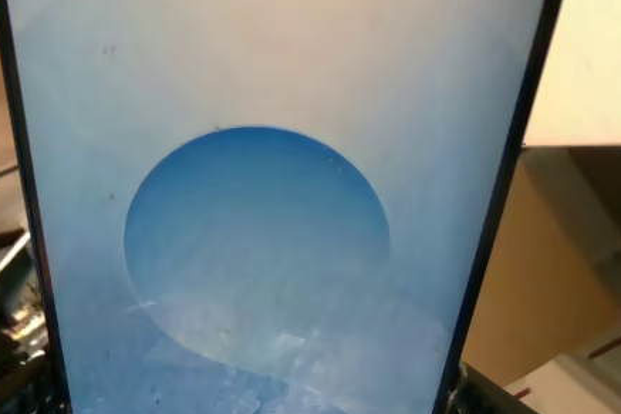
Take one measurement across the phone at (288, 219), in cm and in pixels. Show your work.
Real size ≈ 7.7 cm
Edge pixels: (30, 219), (498, 219)
Apparent size = 498 - 30 = 468 px
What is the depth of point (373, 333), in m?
0.083
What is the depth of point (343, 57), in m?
0.065
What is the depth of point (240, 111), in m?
0.069
